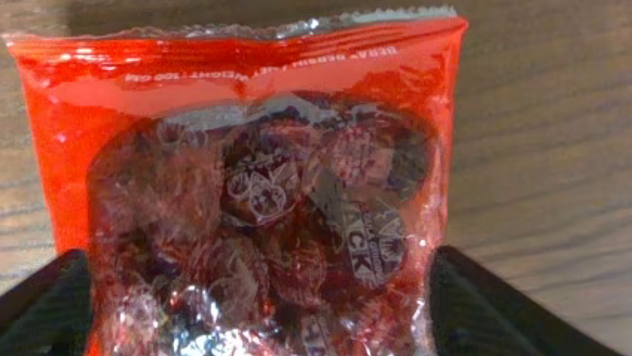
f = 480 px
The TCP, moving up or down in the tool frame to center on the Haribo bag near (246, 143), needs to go 2.2 cm up.
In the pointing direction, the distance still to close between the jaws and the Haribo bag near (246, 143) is 1.9 cm.
